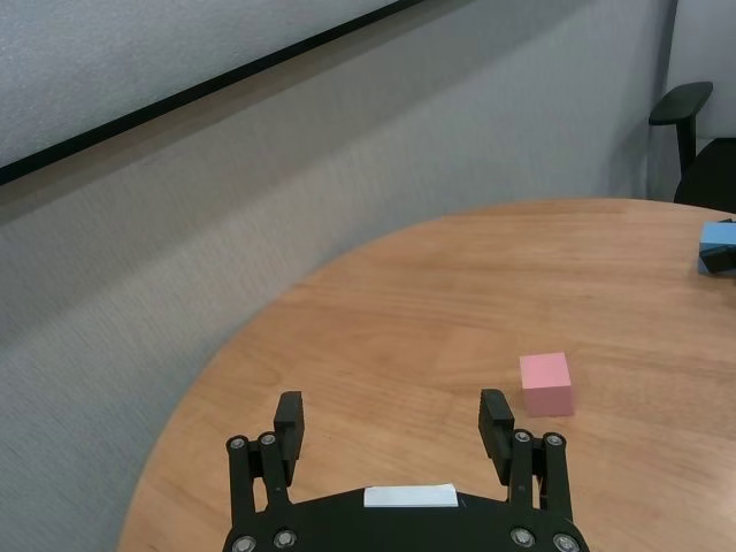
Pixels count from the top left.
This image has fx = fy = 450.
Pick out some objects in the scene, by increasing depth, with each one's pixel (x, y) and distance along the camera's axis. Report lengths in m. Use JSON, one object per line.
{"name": "pink cube", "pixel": [546, 383], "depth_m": 0.294}
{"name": "blue block", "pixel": [714, 235], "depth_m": 0.356}
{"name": "black office chair", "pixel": [702, 102], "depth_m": 1.011}

